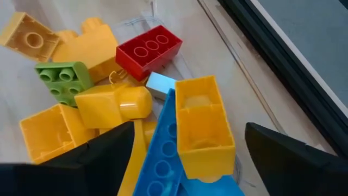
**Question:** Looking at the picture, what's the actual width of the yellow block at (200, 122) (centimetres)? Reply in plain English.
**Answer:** Edge to edge, the yellow block at (200, 122) spans 3.2 cm.

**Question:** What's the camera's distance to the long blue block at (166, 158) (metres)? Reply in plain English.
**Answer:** Relative to the camera, the long blue block at (166, 158) sits at a depth of 0.139 m.

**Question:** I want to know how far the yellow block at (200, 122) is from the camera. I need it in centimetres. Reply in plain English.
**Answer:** Measured from the camera, the yellow block at (200, 122) is 12.2 cm away.

